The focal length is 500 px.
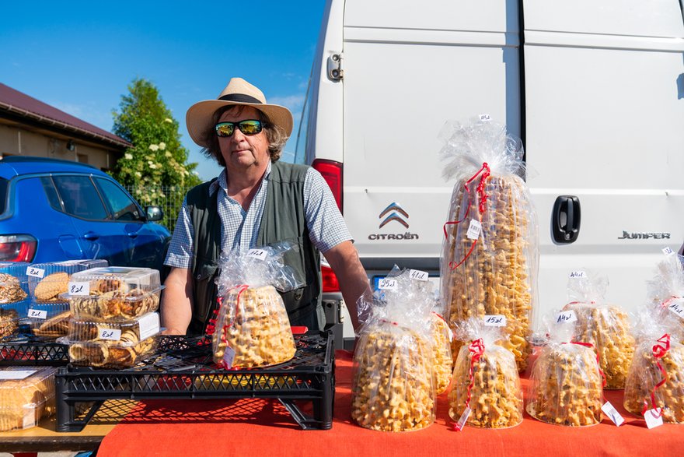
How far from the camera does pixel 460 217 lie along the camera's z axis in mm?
1665

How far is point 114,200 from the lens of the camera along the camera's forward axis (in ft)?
18.4

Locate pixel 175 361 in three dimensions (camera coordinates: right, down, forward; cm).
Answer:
(-49, 39, 148)

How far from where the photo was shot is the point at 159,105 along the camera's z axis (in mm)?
27969

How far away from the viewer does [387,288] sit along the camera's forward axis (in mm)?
1480

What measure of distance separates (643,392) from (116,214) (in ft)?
17.5

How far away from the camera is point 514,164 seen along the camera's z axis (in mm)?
1751

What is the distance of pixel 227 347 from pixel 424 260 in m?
1.88

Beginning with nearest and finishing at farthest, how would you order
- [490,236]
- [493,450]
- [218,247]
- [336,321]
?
1. [493,450]
2. [490,236]
3. [218,247]
4. [336,321]

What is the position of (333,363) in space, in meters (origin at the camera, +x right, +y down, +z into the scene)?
(-0.03, 0.42, 1.58)

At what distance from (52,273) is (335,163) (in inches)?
63.8

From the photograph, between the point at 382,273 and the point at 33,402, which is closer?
the point at 33,402

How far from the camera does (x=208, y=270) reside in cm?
220

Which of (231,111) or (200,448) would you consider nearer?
(200,448)

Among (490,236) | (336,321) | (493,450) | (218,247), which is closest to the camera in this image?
(493,450)

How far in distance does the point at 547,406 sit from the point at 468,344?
27 centimetres

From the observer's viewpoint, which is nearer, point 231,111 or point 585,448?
point 585,448

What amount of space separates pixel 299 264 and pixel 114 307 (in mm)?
995

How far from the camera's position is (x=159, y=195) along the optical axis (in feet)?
48.7

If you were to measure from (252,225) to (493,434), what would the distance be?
138 centimetres

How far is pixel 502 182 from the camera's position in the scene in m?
1.64

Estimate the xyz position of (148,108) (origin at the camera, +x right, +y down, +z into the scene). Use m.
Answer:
(-10.59, -6.56, 27.64)

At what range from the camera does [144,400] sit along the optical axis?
1.56m
